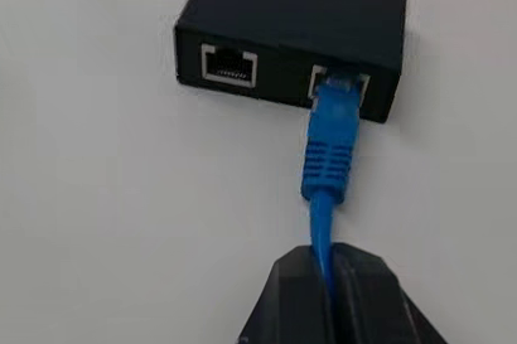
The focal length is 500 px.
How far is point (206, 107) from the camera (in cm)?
13.5
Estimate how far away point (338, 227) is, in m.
0.115
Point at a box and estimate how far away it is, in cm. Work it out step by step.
Position in the image: (298, 20)
Endpoints: (185, 4), (403, 46)
Span in pixels = √((403 - 185)² + (46 - 4)²) = 222 px
Actual span ≈ 5.7 cm
Depth = focal length × actual span / span in pixels = 500 × 5.7 / 222 = 12.8 cm
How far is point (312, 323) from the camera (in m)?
0.068
